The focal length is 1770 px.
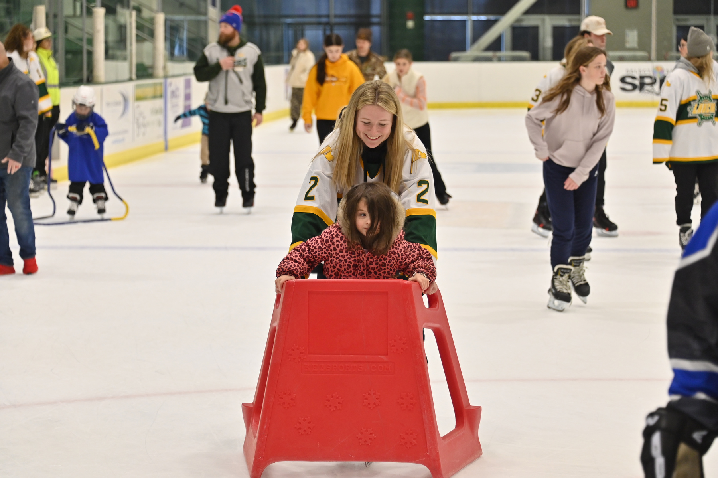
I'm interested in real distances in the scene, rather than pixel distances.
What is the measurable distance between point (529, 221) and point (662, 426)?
10.7m

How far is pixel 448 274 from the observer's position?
31.2 ft

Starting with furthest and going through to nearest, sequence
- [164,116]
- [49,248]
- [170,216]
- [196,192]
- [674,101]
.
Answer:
[164,116] → [196,192] → [170,216] → [49,248] → [674,101]

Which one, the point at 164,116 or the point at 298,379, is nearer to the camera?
the point at 298,379

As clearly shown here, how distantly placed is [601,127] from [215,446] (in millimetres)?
3297

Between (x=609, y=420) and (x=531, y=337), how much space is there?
188 centimetres

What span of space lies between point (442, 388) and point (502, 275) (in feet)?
11.9

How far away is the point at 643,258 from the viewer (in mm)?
10275

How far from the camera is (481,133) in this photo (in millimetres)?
26688

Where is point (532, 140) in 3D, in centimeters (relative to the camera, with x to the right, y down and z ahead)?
(77, -43, 781)

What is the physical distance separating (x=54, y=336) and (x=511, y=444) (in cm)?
279

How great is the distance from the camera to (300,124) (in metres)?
30.8

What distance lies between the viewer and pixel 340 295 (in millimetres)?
4046

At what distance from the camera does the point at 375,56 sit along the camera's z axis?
14524 millimetres

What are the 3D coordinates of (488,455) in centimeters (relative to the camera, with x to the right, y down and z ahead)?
(35, 59, 480)

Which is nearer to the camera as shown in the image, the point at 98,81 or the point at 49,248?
the point at 49,248

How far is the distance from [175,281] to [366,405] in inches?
199

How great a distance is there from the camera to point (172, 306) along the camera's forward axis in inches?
321

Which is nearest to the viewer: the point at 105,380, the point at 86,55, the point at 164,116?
the point at 105,380

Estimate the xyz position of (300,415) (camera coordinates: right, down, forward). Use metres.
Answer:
(-0.14, 0.42, 4.20)

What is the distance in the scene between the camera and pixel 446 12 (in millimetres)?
37855

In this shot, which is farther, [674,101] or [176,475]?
[674,101]

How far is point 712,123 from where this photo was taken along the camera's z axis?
8903mm
